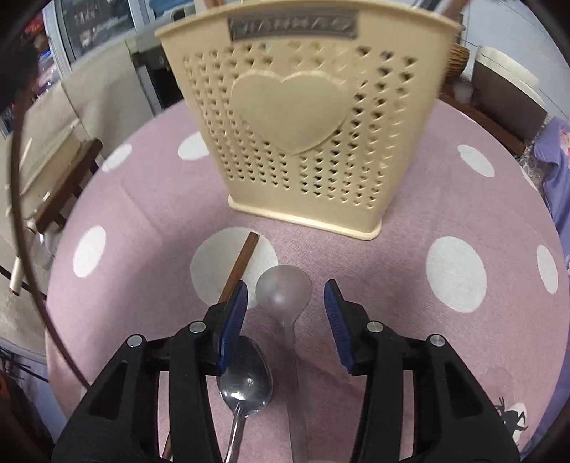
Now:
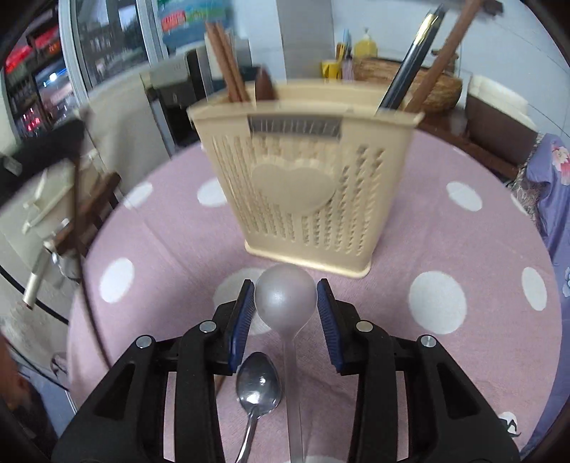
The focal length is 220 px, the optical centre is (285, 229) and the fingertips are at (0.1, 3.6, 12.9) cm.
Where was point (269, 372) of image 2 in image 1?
[256, 361]
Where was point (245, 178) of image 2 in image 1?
[225, 107]
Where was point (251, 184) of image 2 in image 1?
[232, 116]
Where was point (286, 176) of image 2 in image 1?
[279, 95]
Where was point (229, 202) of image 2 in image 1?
[208, 146]
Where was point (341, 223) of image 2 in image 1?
[351, 165]
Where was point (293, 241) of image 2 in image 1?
[287, 191]
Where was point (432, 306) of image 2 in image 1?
[451, 278]
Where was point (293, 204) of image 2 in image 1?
[287, 136]
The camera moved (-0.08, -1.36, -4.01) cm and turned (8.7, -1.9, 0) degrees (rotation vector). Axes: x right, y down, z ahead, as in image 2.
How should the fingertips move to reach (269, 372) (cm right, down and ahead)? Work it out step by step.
Same point in image 1: (256, 361)
Lens distortion: too large to triangulate
Estimated depth ~ 13.5 cm
Right of the camera ~ -1.2 cm
Down from the camera ~ 10.4 cm
Offset = (right, down, depth) - fingertips = (-1.2, 10.4, 13.5) - (0.1, 3.6, 12.9) = (-1.3, 6.8, 0.6) cm
Would closing now pinch that exact spot? no
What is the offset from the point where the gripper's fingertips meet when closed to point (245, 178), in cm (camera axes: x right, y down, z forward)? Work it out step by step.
Same point in image 1: (225, 107)
Lens distortion: too large to triangulate
Estimated depth ~ 15.1 cm
Right of the camera ~ -2.8 cm
Down from the camera ~ -3.7 cm
Offset = (right, down, depth) - fingertips = (-2.8, -3.7, 15.1) - (0.1, 3.6, 12.9) = (-2.9, -7.3, 2.2) cm
Would closing now pinch that exact spot? no
